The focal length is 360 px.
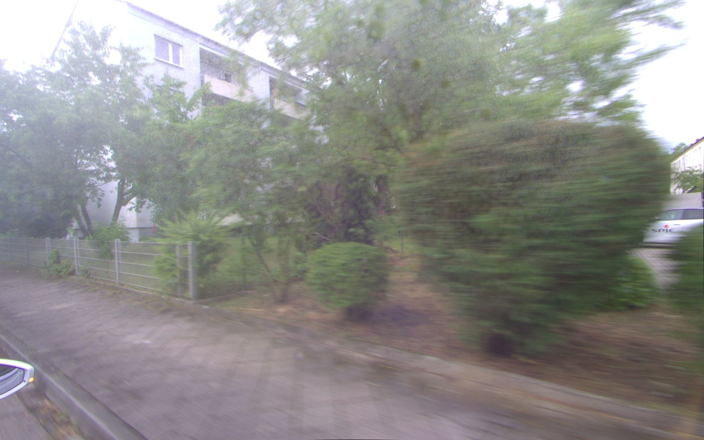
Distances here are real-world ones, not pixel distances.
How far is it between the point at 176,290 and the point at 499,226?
5472 millimetres

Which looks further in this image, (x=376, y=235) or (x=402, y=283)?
(x=376, y=235)

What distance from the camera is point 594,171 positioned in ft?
7.45

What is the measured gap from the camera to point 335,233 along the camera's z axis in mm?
8868

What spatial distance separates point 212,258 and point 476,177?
15.1ft

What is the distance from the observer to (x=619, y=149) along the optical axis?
7.81 ft

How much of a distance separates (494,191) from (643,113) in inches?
130

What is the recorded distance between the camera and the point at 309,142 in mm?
4362

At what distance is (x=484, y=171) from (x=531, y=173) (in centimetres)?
29

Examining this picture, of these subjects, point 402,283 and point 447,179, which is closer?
point 447,179

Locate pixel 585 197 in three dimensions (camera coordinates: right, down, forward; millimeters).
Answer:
(1463, -178, 2264)

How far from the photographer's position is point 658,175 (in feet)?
7.54

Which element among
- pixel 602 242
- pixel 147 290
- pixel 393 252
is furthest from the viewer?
pixel 393 252

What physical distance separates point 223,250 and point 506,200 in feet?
15.8

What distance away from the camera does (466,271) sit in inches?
105

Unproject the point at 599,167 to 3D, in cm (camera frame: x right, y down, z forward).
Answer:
(159, -37, 232)

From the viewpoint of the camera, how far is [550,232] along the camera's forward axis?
7.68 ft

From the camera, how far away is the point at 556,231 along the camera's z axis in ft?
7.65

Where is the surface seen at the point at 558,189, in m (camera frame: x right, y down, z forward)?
(1.32, -0.23, 2.30)

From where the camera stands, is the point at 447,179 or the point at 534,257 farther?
the point at 447,179

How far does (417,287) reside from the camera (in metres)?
6.39

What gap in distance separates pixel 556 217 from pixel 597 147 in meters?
0.55

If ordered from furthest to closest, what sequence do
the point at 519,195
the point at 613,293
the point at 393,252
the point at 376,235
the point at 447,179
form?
the point at 393,252 > the point at 376,235 > the point at 613,293 > the point at 447,179 > the point at 519,195
